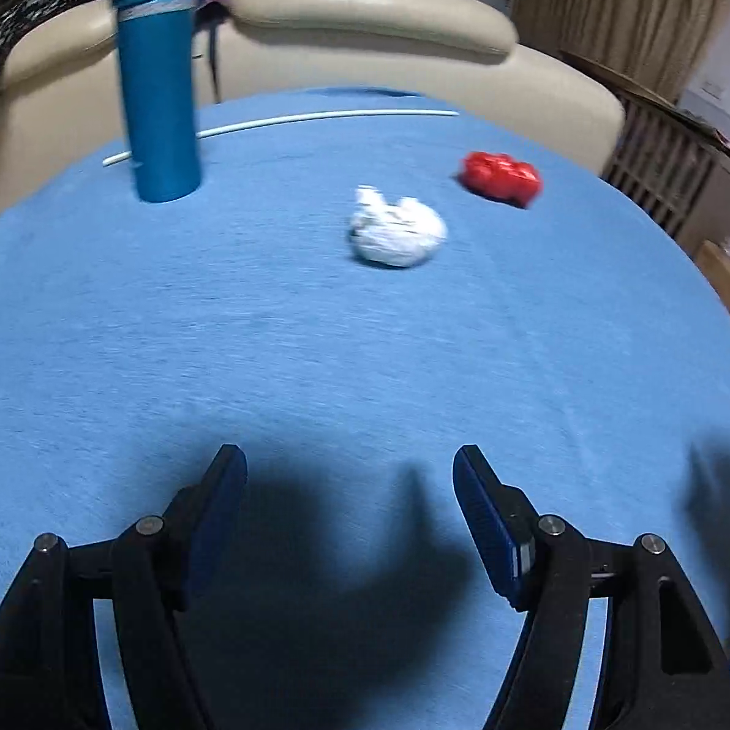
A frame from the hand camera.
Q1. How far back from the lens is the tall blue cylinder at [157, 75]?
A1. 183 millimeters

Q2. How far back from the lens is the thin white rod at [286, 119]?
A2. 405 millimeters

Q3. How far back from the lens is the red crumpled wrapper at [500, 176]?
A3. 299 millimeters

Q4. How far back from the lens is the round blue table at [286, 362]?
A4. 178 millimeters

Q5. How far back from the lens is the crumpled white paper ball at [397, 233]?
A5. 201 millimeters

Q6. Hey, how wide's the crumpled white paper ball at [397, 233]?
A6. 58 millimeters

